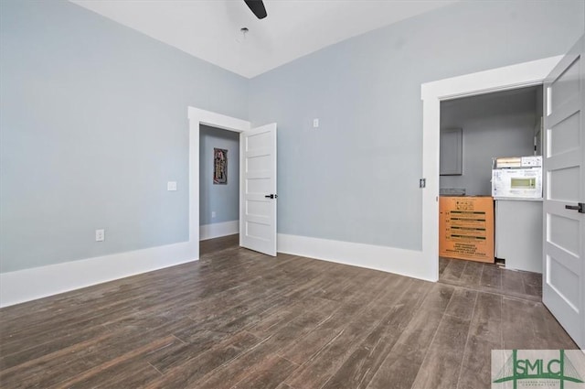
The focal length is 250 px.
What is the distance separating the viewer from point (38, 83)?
243 centimetres

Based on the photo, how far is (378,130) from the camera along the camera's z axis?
314 centimetres

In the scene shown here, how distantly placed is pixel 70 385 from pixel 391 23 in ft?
13.7

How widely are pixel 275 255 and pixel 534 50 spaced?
364 cm

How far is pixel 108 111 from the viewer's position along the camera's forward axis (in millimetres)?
2881

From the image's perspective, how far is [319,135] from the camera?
369 cm

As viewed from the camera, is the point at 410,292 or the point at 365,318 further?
the point at 410,292

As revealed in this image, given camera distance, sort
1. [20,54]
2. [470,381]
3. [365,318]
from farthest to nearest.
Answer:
1. [20,54]
2. [365,318]
3. [470,381]

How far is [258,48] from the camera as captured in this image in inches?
139

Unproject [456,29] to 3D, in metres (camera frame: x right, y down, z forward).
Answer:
(1.72, -1.72, 2.65)

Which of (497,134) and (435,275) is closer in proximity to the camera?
(435,275)

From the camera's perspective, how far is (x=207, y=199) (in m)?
5.31

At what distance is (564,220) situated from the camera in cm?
192

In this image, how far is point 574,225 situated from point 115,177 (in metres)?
4.23

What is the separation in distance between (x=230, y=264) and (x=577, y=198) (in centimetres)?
341

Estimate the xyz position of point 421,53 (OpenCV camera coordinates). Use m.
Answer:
(1.46, -1.59, 2.86)

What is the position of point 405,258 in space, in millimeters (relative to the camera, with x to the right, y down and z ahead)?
(1308, 742, 2934)

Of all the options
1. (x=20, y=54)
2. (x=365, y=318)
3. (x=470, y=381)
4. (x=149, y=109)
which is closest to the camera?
(x=470, y=381)

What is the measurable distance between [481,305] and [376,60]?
113 inches

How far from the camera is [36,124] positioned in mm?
2410

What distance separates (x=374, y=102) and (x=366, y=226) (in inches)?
61.9

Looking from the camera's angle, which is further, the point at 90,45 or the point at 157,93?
the point at 157,93

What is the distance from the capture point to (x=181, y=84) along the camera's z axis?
353cm
